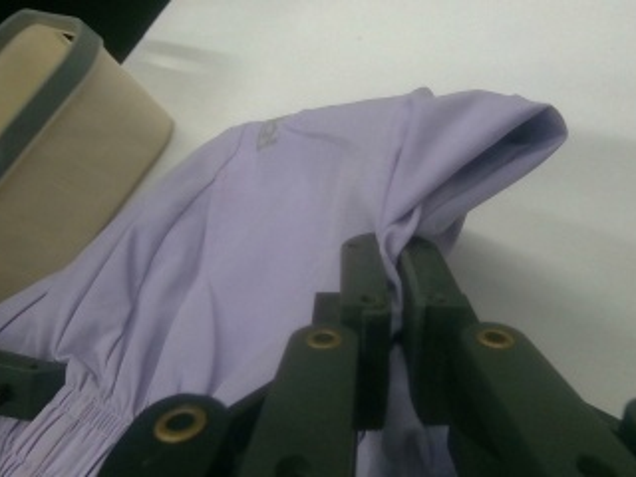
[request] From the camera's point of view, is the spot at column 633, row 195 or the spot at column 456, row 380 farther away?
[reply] the spot at column 633, row 195
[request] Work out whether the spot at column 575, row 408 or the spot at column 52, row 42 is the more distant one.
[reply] the spot at column 52, row 42
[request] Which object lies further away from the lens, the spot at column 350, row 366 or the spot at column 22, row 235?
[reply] the spot at column 22, row 235
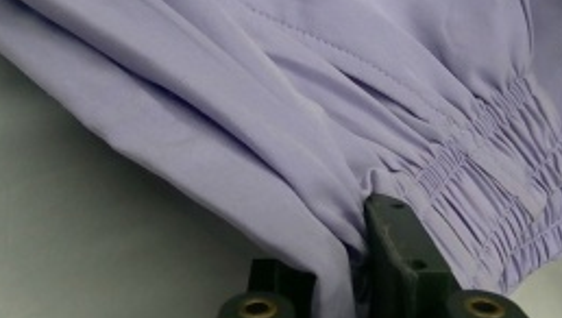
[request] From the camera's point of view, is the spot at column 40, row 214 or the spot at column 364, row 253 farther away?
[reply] the spot at column 40, row 214
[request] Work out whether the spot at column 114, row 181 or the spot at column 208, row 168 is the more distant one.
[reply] the spot at column 114, row 181
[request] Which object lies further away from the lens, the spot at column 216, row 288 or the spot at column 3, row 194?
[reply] the spot at column 216, row 288
